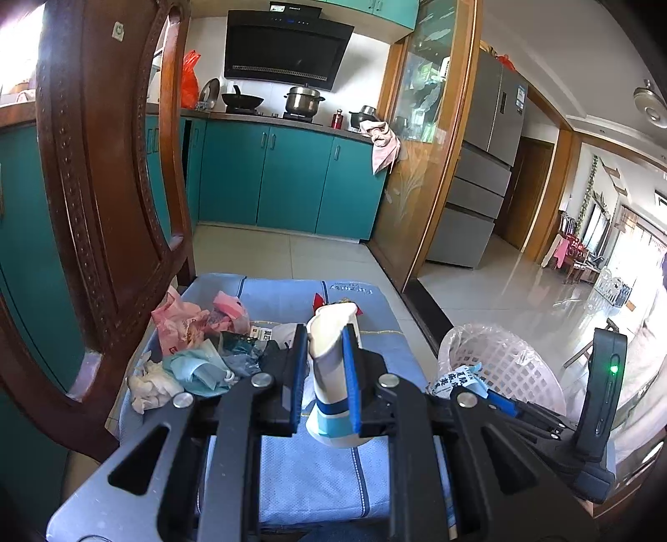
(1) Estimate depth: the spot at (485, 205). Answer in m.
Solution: 1.697 meters.
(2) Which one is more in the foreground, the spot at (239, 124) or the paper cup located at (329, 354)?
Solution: The paper cup located at (329, 354).
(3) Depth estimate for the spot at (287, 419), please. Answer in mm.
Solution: 62 millimeters.
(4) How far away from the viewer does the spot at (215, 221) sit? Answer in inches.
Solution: 64.9 inches.
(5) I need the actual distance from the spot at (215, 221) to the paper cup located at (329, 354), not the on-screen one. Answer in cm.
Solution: 174.9 centimeters.
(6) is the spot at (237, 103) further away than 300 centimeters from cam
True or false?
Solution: False.
